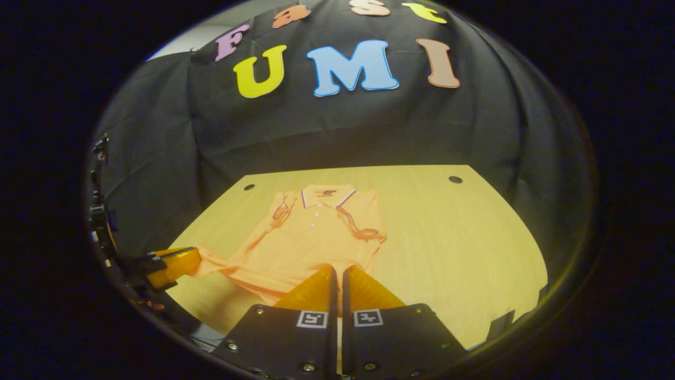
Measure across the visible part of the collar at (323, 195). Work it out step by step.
Real size ≈ 15.3 cm
Edge pixels: (301, 196), (351, 195)
Apparent size = sqrt((351 - 301)^2 + (196 - 195)^2) = 50 px
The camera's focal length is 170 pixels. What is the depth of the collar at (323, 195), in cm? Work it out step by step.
Distance = focal length * real size / apparent size = 170 * 15.3 / 50 = 52.0 cm
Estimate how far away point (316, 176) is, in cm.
65.4
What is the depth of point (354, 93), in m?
0.546
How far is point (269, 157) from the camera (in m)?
0.771
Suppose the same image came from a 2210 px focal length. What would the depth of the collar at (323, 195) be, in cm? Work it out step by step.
Distance = focal length * real size / apparent size = 2210 * 15.3 / 50 = 676.3 cm
